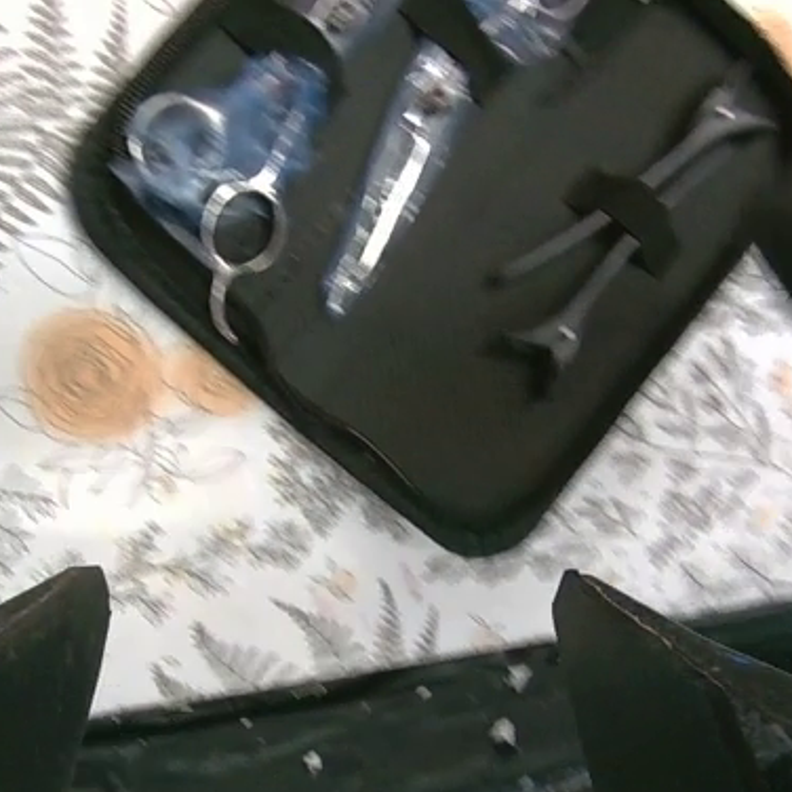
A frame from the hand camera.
Forward gap along the gripper's axis between gripper tips and the black elastic strap at pixel x=260, y=22 (m)? Answer in a sentence.

The forward distance from the fingertips along the approach axis to the black elastic strap at pixel x=260, y=22 is 0.173 metres.

What's the sideways correction so the jaws line up with the black elastic strap at pixel x=260, y=22 (m)? Answer in a sentence.

To be in line with the black elastic strap at pixel x=260, y=22, the fingertips should slide 0.023 metres to the left.

Compute the lateral displacement of the black pouch from the center of the fingertips. Report lengths in m. Answer in a sentence.

The arm's lateral step to align the jaws with the black pouch is 0.042 metres to the right.

i need the depth for the black pouch
Report lengths in m. Answer in a sentence.

The z-distance from the camera to the black pouch is 0.294 metres.

